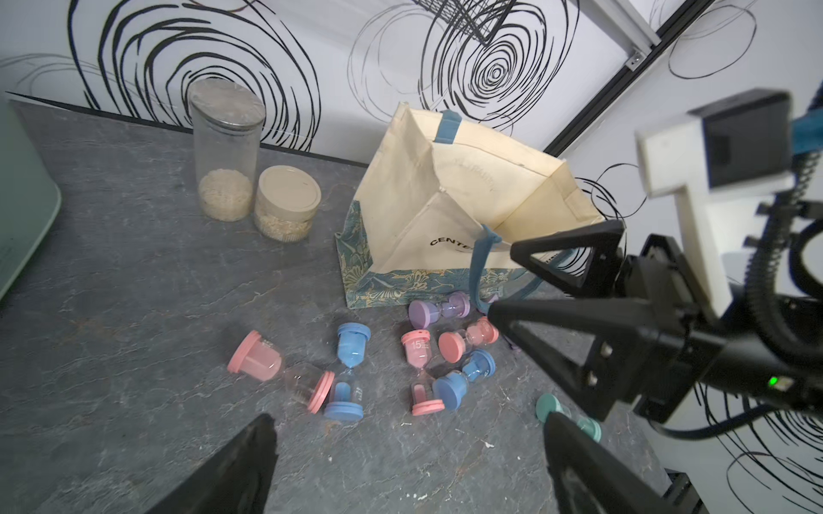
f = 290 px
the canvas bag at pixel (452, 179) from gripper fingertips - 415 mm
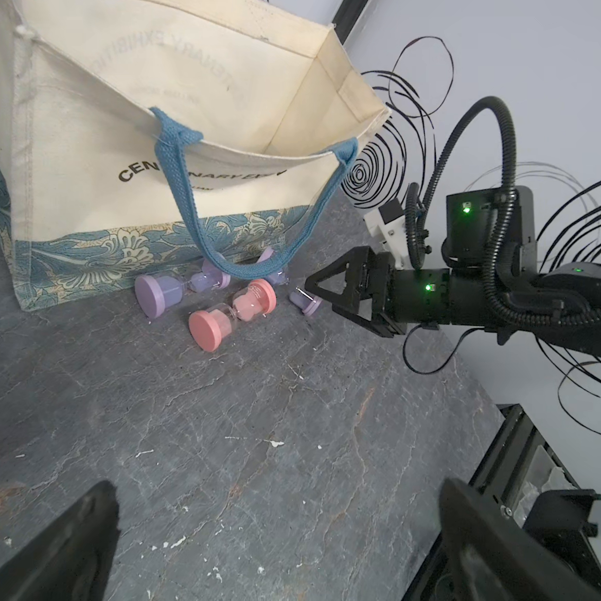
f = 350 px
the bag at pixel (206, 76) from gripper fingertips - 393 mm
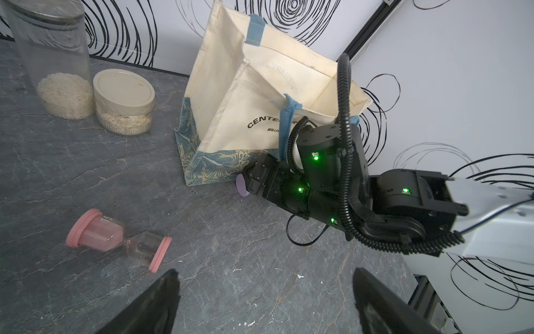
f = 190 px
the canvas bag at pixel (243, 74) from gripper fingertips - 178 mm
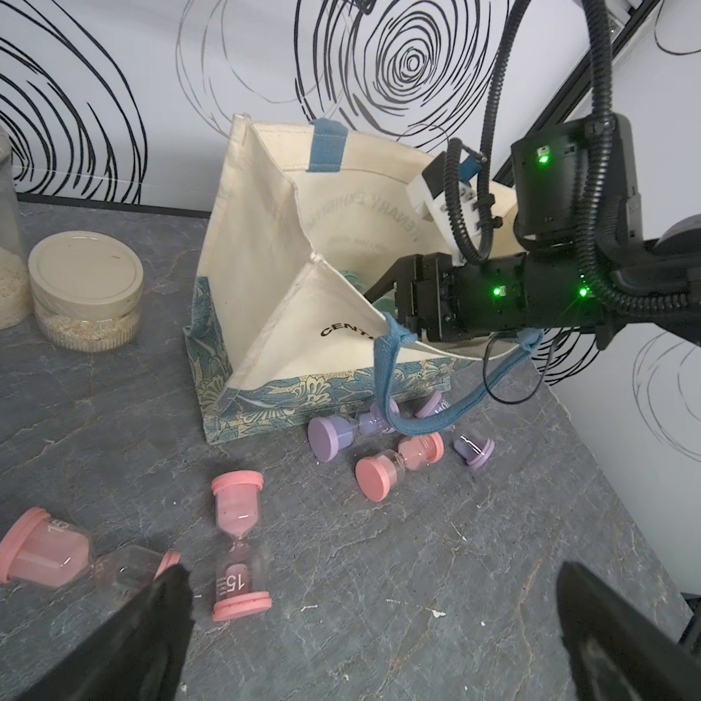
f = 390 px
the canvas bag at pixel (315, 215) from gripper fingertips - 336 mm
